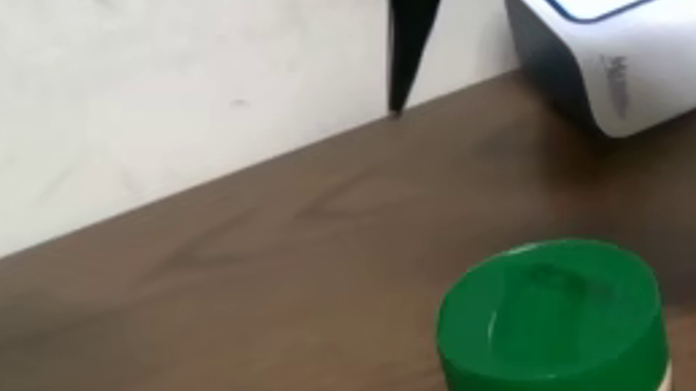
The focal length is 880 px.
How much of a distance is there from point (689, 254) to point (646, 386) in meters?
0.174

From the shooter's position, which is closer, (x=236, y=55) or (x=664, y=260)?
(x=664, y=260)

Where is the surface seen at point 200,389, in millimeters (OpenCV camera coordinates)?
(-69, 92, 410)

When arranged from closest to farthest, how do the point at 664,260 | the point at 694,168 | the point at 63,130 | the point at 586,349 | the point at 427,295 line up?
the point at 586,349
the point at 664,260
the point at 427,295
the point at 694,168
the point at 63,130

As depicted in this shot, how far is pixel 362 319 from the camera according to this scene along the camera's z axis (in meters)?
0.421

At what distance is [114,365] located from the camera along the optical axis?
0.450 meters

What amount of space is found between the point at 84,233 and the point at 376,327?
10.87 inches

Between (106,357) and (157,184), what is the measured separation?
17.8cm

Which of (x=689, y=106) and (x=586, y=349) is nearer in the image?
(x=586, y=349)

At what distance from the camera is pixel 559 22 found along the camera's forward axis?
488 millimetres

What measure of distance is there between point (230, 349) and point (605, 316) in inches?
9.30

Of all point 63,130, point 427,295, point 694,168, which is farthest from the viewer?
point 63,130

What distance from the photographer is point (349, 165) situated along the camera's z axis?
576 mm

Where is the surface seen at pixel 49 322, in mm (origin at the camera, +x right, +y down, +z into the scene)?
(-173, 74, 510)

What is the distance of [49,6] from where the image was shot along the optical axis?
0.556 m

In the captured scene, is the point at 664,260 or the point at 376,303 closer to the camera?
the point at 664,260

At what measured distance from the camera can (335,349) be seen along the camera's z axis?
40.7cm

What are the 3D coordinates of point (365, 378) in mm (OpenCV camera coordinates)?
(8, 81, 380)

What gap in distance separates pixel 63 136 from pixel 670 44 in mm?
378

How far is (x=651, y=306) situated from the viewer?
0.778 ft

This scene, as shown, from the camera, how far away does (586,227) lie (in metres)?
0.433

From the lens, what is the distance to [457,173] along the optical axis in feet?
1.721

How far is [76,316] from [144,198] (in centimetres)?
12.7
